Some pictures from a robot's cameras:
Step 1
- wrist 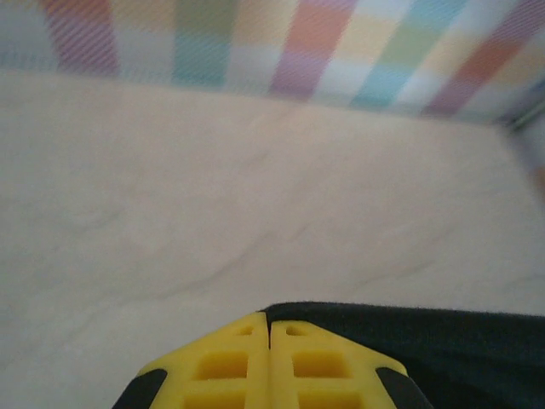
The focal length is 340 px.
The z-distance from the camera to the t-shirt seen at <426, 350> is 78 millimetres.
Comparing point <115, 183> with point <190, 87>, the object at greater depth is point <190, 87>.
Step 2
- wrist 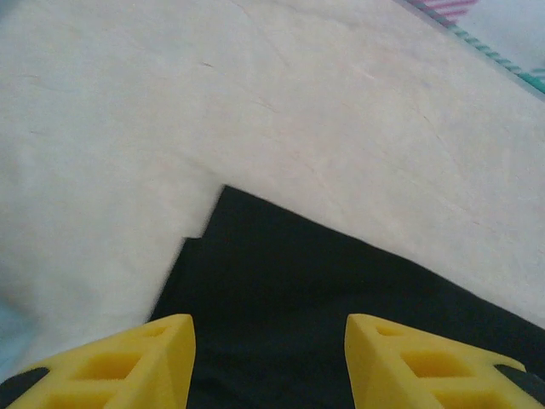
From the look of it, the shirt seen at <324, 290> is 234 millimetres from the camera.
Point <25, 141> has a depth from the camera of 221 millimetres.
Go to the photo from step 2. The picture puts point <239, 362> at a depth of 216 millimetres.
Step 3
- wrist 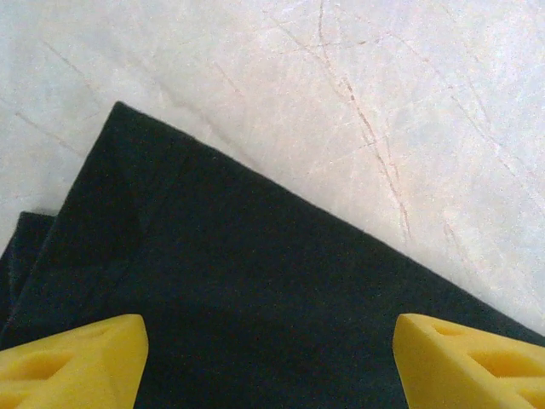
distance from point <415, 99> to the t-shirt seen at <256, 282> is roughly 102 millimetres
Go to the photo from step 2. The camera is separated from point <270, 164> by 248 millimetres.
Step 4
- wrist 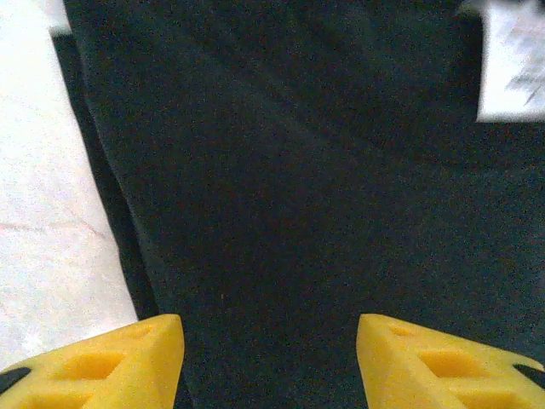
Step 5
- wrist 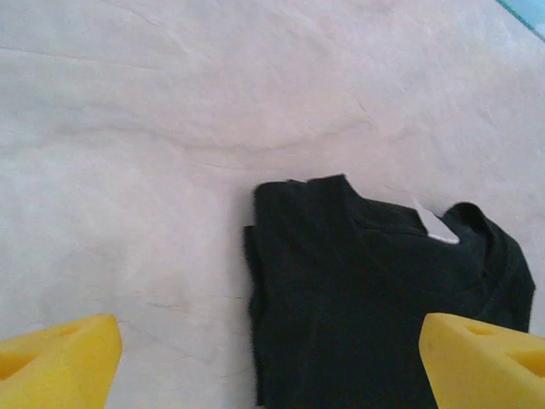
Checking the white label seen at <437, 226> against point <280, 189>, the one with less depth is point <280, 189>.
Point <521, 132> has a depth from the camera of 429 millimetres.
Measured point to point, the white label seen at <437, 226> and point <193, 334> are 203 millimetres apart.
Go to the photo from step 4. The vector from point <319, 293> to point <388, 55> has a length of 102 millimetres.
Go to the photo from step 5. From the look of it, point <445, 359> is 82 millimetres from the camera.
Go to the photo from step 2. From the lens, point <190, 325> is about 88 millimetres away.
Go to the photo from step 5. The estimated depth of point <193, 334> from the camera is 211 millimetres.
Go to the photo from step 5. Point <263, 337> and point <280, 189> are 96 millimetres apart.
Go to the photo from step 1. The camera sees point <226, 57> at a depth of 553 millimetres.
